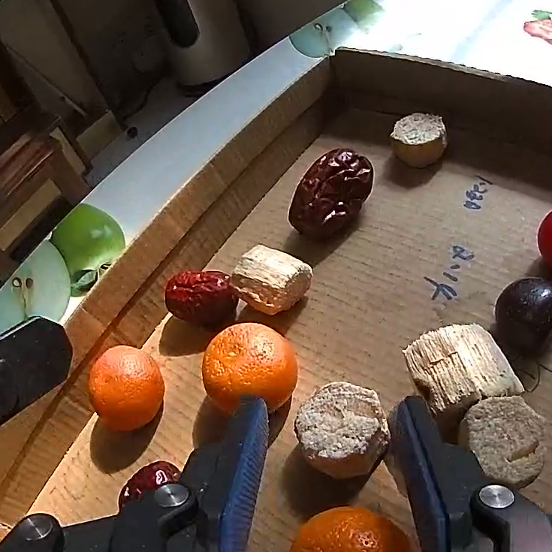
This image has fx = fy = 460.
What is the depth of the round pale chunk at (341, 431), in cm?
13.9
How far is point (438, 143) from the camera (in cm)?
20.2
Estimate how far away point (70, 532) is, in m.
0.067
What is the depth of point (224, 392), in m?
0.141
